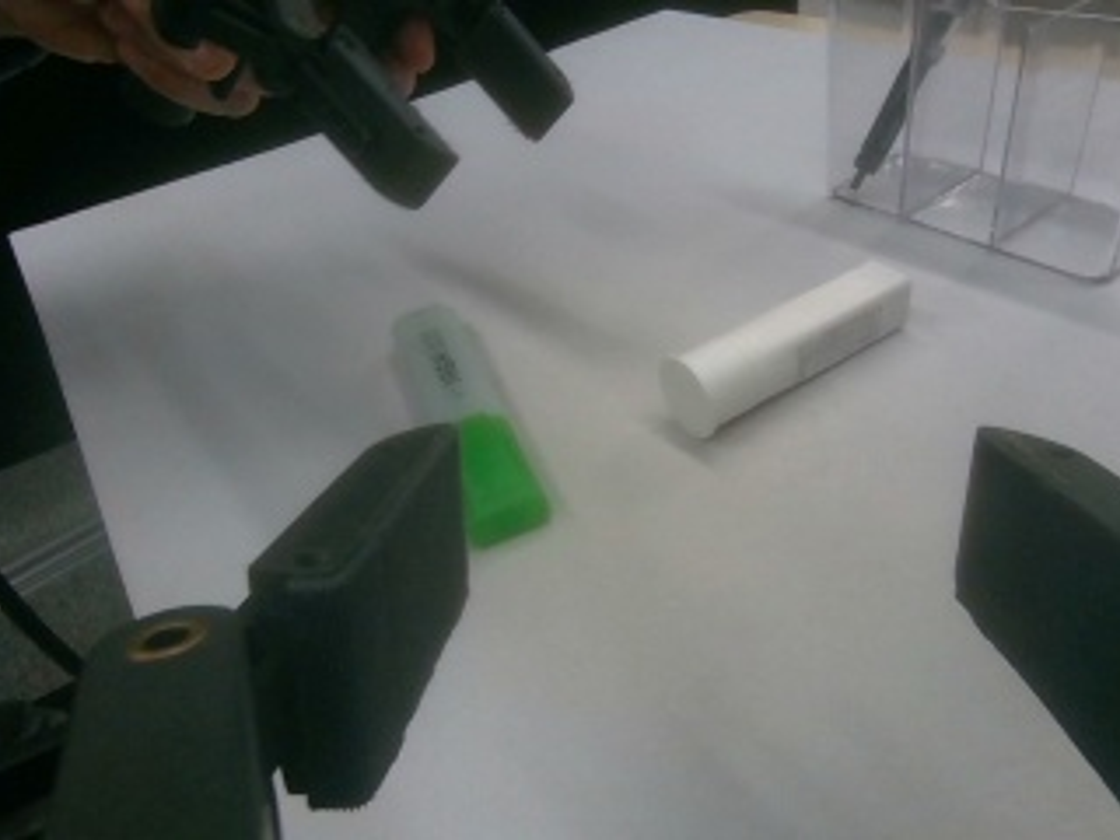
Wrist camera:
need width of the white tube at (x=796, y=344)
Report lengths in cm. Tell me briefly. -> The white tube at (x=796, y=344): about 2.4 centimeters.
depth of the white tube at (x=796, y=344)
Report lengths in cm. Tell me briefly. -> Around 23.4 centimeters.
